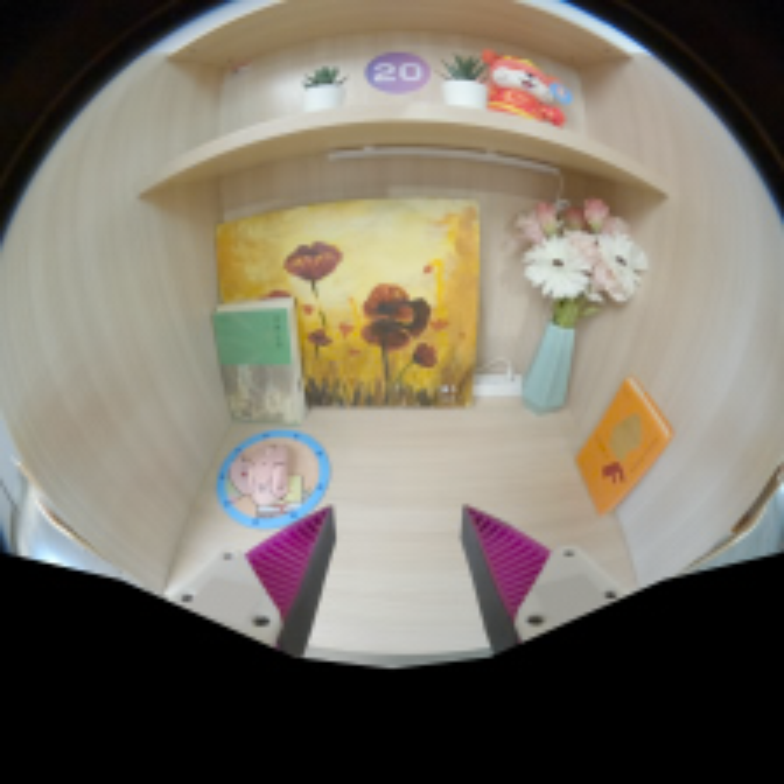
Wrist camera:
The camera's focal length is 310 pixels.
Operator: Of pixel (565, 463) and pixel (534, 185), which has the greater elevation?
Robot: pixel (534, 185)
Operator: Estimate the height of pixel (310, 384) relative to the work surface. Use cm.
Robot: 6 centimeters
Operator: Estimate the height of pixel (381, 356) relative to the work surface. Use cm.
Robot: 11 centimeters
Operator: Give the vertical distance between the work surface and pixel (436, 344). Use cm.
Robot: 14 centimeters
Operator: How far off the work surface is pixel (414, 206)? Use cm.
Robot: 38 centimeters
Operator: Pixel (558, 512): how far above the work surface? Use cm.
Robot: 0 centimeters
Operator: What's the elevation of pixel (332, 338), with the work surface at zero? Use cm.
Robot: 15 centimeters
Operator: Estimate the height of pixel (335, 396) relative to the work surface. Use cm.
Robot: 3 centimeters
